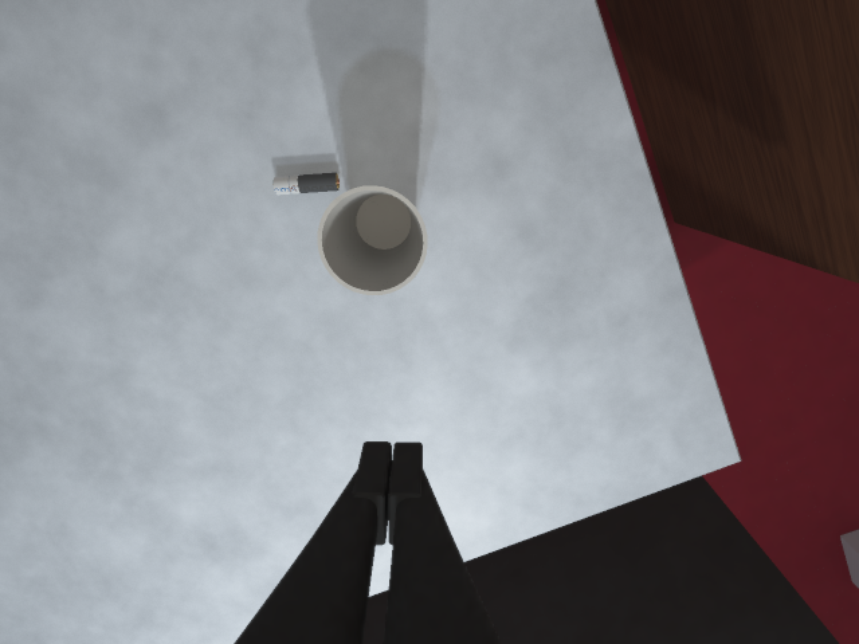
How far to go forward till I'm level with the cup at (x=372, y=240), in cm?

~32.1 centimetres

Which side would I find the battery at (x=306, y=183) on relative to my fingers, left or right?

left

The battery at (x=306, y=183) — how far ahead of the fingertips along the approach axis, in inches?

~12.2 inches

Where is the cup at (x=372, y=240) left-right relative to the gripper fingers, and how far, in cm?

3.7 centimetres to the left

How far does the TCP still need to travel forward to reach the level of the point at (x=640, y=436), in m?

~0.326 metres

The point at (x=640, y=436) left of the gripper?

nope

